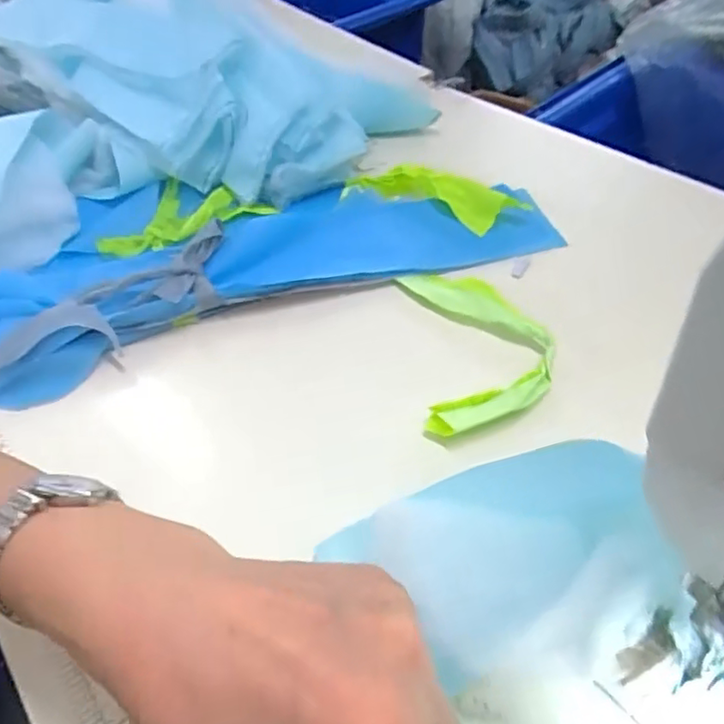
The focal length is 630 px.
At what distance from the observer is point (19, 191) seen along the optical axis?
0.466 meters

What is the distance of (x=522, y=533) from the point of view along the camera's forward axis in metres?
0.248

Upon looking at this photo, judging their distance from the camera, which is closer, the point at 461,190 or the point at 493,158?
the point at 461,190

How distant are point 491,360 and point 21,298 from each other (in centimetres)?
30.0

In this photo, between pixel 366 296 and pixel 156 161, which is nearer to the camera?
pixel 366 296

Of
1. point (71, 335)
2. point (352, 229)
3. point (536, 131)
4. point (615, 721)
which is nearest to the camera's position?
point (615, 721)

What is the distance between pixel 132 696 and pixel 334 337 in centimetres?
26.0

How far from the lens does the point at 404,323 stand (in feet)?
1.297

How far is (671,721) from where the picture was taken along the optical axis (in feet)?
0.766

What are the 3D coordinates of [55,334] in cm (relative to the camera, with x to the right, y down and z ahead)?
(-18.2, -1.6, 37.5)

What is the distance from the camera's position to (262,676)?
0.527ft

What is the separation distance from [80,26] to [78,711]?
2.027 ft

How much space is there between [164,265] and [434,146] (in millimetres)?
272

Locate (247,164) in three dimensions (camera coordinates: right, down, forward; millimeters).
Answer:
(-84, -146, 466)

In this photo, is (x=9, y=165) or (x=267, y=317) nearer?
(x=267, y=317)

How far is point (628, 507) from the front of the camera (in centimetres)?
24.9

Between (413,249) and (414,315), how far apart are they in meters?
0.065

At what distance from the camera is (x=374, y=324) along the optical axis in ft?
1.309

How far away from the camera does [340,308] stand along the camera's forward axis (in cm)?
40.8

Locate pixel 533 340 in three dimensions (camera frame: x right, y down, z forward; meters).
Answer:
(0.099, -0.012, 0.367)

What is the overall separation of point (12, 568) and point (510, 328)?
27.7cm

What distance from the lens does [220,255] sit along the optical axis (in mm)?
420

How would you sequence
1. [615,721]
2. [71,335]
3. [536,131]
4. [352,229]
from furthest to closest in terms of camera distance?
1. [536,131]
2. [352,229]
3. [71,335]
4. [615,721]
